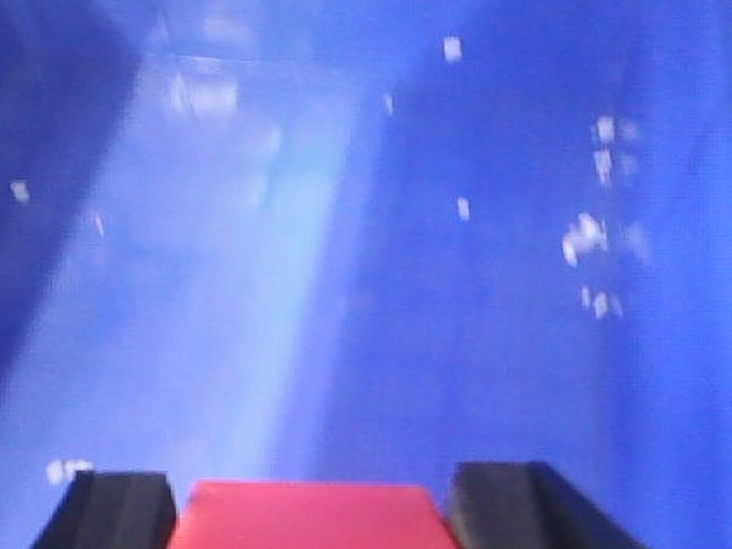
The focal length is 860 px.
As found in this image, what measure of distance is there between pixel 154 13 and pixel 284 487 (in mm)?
376

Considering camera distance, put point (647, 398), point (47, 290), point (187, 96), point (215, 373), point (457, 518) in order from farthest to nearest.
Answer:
point (187, 96), point (47, 290), point (215, 373), point (647, 398), point (457, 518)

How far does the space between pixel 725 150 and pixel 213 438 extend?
0.212 m

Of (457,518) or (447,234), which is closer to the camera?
(457,518)

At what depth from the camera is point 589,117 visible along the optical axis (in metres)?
0.434

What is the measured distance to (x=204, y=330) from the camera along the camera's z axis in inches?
14.66

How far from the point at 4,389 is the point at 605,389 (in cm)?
24.9

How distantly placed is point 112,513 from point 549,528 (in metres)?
0.056

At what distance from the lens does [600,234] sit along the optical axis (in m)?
0.396

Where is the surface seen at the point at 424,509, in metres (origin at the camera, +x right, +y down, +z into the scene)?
(0.007, 0.029, 0.108)

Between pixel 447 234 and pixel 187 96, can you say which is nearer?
pixel 447 234

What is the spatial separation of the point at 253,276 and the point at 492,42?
16.0 centimetres

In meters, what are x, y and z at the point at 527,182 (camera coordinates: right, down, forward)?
(0.075, -0.043, 0.414)

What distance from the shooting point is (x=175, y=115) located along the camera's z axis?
0.443 m

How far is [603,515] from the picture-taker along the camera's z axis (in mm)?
108

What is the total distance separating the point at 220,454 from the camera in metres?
0.340

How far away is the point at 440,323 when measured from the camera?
0.373m

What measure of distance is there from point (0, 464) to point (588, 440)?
233mm

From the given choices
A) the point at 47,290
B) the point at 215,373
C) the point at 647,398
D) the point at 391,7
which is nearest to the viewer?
the point at 647,398

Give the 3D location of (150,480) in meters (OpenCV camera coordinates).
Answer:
(-0.026, 0.025, 0.104)

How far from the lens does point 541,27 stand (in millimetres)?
410

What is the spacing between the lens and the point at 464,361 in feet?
1.187
